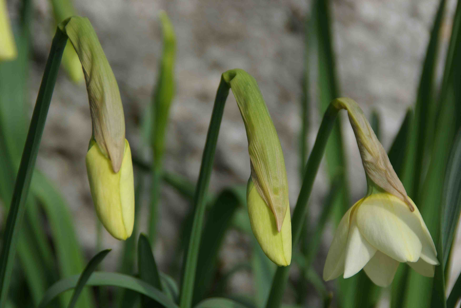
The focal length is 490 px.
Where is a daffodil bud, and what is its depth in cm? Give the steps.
Location: (106, 134)
Endpoints: (84, 18), (122, 239)
Apparent size = sqrt((122 - 84)**2 + (239 - 18)**2) = 224 px
Real size ~ 6.5 cm
Depth = focal length * real size / apparent size = 490 * 6.5 / 224 = 14.2 cm
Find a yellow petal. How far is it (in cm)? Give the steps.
Location: (112, 191)
Endpoints: (95, 143), (123, 239)
Apparent size = sqrt((123 - 95)**2 + (239 - 143)**2) = 100 px
Real size ~ 2.9 cm
Depth = focal length * real size / apparent size = 490 * 2.9 / 100 = 14.2 cm
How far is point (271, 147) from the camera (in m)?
0.142
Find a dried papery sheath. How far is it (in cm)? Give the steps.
Location: (261, 143)
Endpoints: (238, 69), (280, 229)
Apparent size = sqrt((280 - 238)**2 + (229 - 69)**2) = 165 px
Real size ~ 4.8 cm
Depth = focal length * real size / apparent size = 490 * 4.8 / 165 = 14.3 cm
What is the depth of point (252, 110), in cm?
14.4
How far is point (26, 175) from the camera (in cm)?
15.9
